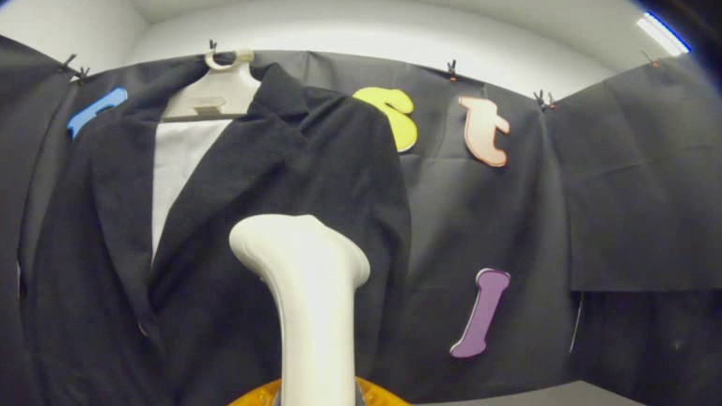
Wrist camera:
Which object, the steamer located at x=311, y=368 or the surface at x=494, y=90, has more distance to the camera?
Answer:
the surface at x=494, y=90
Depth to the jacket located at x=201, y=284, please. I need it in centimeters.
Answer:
about 22.5 cm
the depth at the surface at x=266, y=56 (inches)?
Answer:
about 35.8 in
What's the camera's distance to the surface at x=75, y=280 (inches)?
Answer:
about 7.5 in
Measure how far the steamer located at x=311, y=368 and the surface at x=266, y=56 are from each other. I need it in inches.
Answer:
about 43.1 in
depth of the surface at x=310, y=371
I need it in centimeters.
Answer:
about 10.0 cm
